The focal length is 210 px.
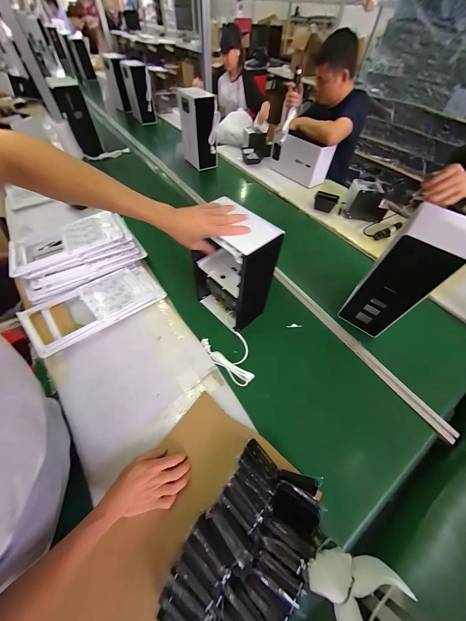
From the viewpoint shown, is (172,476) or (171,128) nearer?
(172,476)

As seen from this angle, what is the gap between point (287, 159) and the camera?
1.340 m

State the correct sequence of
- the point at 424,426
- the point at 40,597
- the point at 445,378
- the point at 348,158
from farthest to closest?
the point at 348,158, the point at 445,378, the point at 424,426, the point at 40,597

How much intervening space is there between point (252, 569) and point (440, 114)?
3.049 meters

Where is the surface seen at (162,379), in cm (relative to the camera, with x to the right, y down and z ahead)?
(-20.8, 20.4, 63.2)

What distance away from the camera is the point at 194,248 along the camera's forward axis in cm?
49.4

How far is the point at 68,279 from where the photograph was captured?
2.426 feet

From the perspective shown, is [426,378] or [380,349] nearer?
[426,378]

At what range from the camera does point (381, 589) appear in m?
0.261

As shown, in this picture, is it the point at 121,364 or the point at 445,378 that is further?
the point at 445,378

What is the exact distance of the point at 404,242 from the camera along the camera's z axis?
19.93 inches

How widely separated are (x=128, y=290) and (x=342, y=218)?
1.098 meters

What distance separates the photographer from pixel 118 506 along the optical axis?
42.0 centimetres

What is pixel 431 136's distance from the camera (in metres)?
1.888

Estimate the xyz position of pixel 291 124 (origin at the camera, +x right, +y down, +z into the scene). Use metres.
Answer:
(0.347, -1.104, 1.273)

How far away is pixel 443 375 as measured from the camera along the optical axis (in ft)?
2.575

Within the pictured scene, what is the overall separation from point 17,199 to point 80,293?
822 mm

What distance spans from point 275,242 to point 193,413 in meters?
0.538

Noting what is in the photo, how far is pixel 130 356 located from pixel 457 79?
2.965 metres

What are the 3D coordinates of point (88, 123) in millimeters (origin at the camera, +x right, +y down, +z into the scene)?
(-961, -1238, 1419)

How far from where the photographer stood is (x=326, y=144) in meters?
1.211

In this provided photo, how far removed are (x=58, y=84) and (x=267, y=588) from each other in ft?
7.486

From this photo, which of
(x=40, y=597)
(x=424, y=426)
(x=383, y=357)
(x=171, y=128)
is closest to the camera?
(x=40, y=597)
